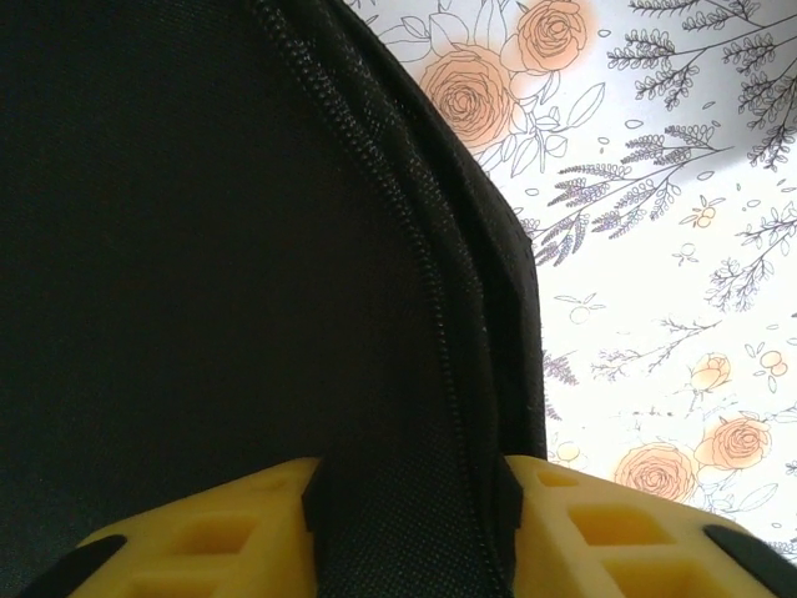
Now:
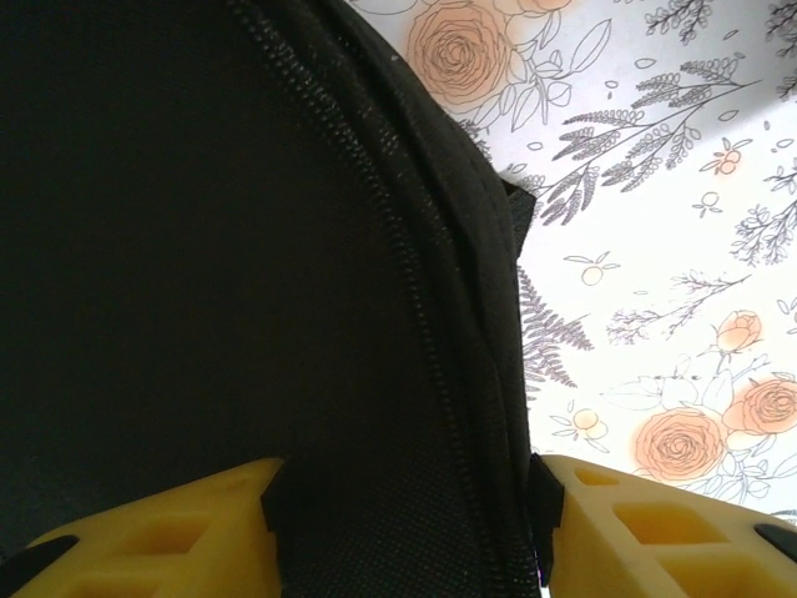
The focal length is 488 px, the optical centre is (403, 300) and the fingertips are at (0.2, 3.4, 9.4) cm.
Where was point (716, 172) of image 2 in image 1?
[694, 226]
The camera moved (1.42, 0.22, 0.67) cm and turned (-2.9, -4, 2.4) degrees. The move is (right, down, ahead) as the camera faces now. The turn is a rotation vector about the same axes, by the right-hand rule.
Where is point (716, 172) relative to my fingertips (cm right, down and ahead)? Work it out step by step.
Same point in image 1: (694, 226)
Lens distortion: small
Without the rotation = (694, 226) rotated by (2.9, 4, -2.4) degrees = (741, 183)
Shift in x = 741 - 716 = 25 px
Pixels from centre = 741 - 403 = 338 px
Depth = (focal length × move right - pixels from centre × move ahead) / shift = (488 × 1.42 - 338 × 0.67) / 25 = (692.96 - 226.46) / 25 = 466.5 / 25 = 18.7 cm
Right of the camera ≈ 12.2 cm
Down from the camera ≈ -5.0 cm
Offset = (right, down, depth) - fingertips = (12.2, -5.0, 18.7) - (0.2, 3.4, 9.4) = (12.0, -8.4, 9.3) cm
Between the fingers? no
